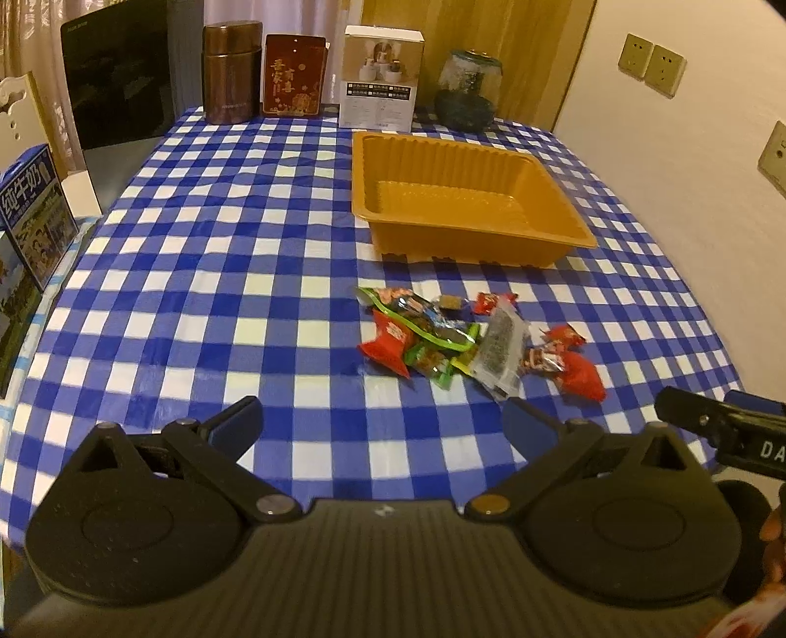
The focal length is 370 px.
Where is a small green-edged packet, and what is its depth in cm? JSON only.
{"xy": [424, 357], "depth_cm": 29.3}
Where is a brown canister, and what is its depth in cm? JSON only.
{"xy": [230, 45], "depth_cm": 46.0}
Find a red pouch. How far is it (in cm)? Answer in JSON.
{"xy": [394, 339], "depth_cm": 28.3}
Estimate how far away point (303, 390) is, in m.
0.271
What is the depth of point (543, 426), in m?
0.102
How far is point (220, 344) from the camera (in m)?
0.284
